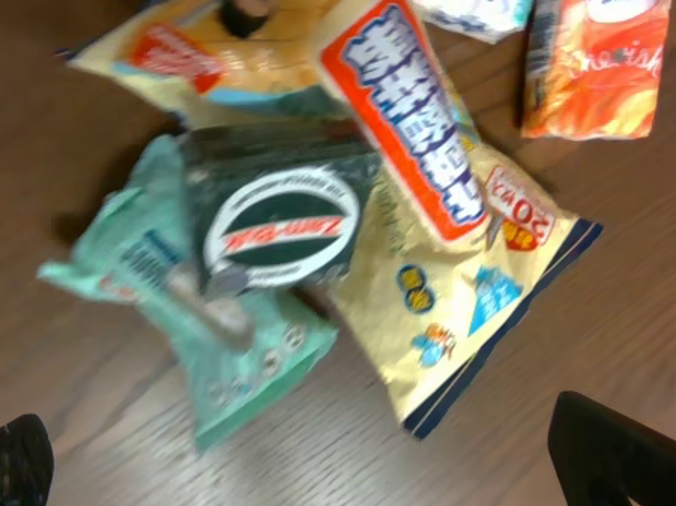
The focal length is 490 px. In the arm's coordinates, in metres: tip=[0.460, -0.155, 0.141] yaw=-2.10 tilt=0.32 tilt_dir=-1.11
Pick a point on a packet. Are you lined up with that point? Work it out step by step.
Packet: at (250, 340)
Where the gripper would land: (239, 306)
Offset right in the image: about 0.005 m
Offset up in the image: about -0.016 m
Image right, in the arm's axes = (cos(yaw), sin(yaw)) = (cos(-2.10), sin(-2.10)) = (-0.505, -0.863)
Image up, in the arm's axes = (-sin(yaw), cos(yaw)) = (0.863, -0.505)
Move = offset right * image right + offset up * image up = 0.005 * (-0.505, -0.863) + (-0.016) * (0.863, -0.505) = (-0.016, 0.004) m
Target = tip + move = (0.460, -0.155) + (-0.016, 0.004) = (0.444, -0.151) m
Distance to move = sqrt((-0.016)^2 + 0.004^2) = 0.016 m
Lined up (within 0.02 m)? 0.016 < 0.02, so yes
